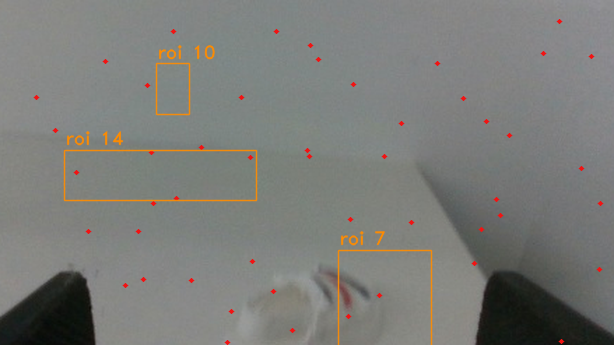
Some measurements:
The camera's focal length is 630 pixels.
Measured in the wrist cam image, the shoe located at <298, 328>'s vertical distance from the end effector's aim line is 166 millimeters down.
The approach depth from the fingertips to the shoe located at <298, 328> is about 231 millimeters.
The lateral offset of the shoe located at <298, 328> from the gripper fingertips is 23 millimeters right.
